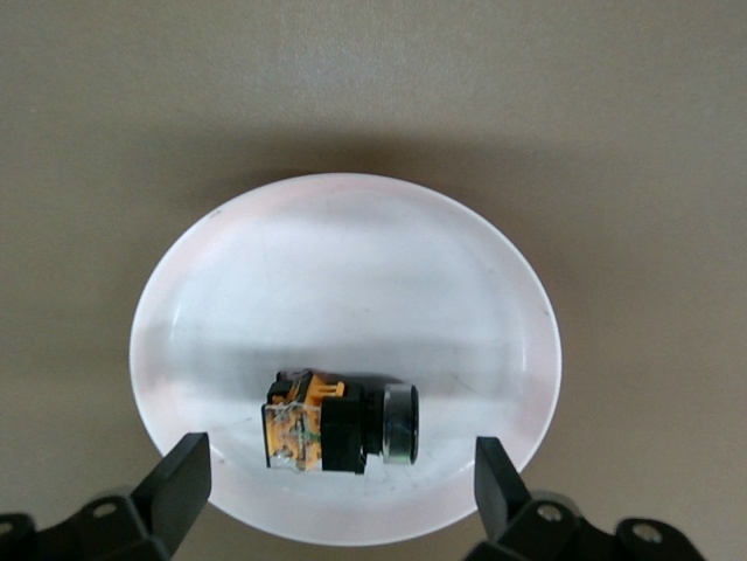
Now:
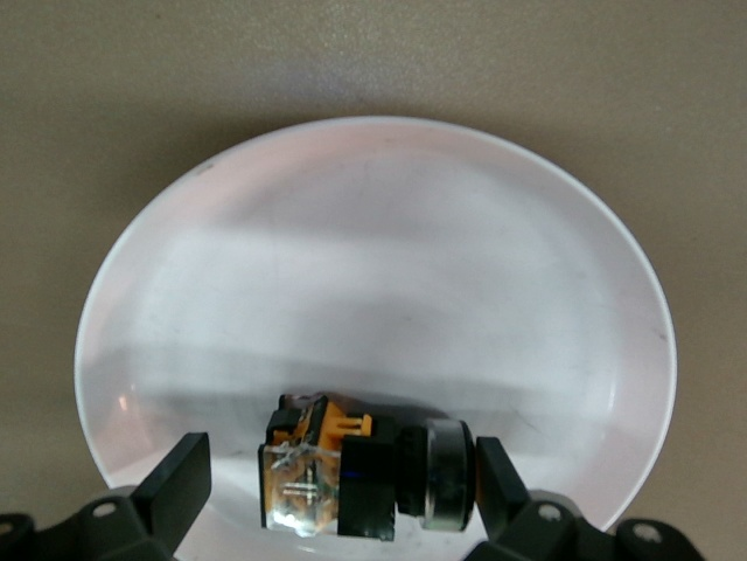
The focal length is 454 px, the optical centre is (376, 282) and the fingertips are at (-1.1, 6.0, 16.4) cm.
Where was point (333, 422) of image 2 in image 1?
[315, 388]
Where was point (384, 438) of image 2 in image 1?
[352, 397]
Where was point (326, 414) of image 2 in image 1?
[310, 383]
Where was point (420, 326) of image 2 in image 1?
[377, 315]
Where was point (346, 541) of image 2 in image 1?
[329, 474]
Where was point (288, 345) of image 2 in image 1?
[281, 333]
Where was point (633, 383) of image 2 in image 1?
[536, 348]
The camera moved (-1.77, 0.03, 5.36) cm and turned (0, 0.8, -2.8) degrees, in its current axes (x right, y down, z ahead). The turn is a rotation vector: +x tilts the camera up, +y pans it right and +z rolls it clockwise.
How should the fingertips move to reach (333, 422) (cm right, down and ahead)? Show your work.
Same point in image 1: (315, 388)
Lens distortion: small
Corrected for the turn = (315, 388) rotated by (0, -0.8, 2.8) degrees = (303, 385)
Disparity in y = 385 - 422 = -37 px
Pixels from centre = 385 - 282 = 103 px
Depth = (focal length · move down - pixels from centre · move ahead) / disparity = (454 · 0.03 - 103 · 5.36) / (-37) = (13.62 - 552.08) / (-37) = -538.46 / (-37) = 14.6 cm
Right of the camera = (x - centre x) · depth / focal length = (333 - 376) · 14.6 / 454 = -1.4 cm
Down from the camera = (y - centre y) · depth / focal length = (422 - 282) · 14.6 / 454 = 4.5 cm
From the fingertips = (right, down, depth) - fingertips = (-1.4, 4.5, 14.6) - (-1.1, 6.0, 16.4) = (-0.3, -1.5, -1.8) cm
Would the fingertips close on that exact spot? maybe
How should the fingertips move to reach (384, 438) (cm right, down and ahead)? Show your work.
Same point in image 1: (352, 397)
Lens distortion: small
Corrected for the turn = (352, 397) rotated by (0, -0.8, 2.8) degrees = (340, 396)
Disparity in x = 340 - 384 = -44 px
Pixels from centre = 340 - 376 = -36 px
Depth = (focal length · move right - pixels from centre · move ahead) / disparity = (454 · (-1.77) - (-36) · 5.36) / (-44) = (-803.58 - (-192.96)) / (-44) = -610.62 / (-44) = 13.9 cm
Right of the camera = (x - centre x) · depth / focal length = (384 - 376) · 13.9 / 454 = 0.2 cm
Down from the camera = (y - centre y) · depth / focal length = (438 - 282) · 13.9 / 454 = 4.8 cm
From the fingertips = (right, down, depth) - fingertips = (0.2, 4.8, 13.9) - (-1.1, 6.0, 16.4) = (1.3, -1.2, -2.5) cm
Would the fingertips close on that exact spot? maybe
